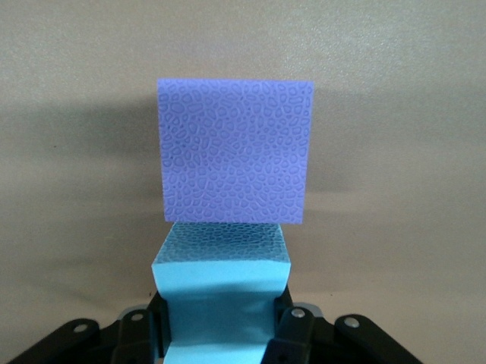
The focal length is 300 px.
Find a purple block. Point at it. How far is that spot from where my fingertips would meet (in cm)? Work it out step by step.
Where the fingertips would meet: at (225, 290), depth ≈ 16.4 cm
Purple block: at (235, 134), depth ≈ 11.4 cm
Forward = object depth - fingertip depth = 11.4 - 16.4 = -5.0 cm
Right of the fingertips ≈ 0.7 cm
Down from the fingertips ≈ -7.9 cm
Straight-line distance = √(forward² + right² + down²) = √((-5.0)² + 0.7² + (-7.9)²) = 9.4 cm
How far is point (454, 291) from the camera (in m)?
0.211
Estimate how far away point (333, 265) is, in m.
0.205
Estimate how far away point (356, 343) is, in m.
0.096
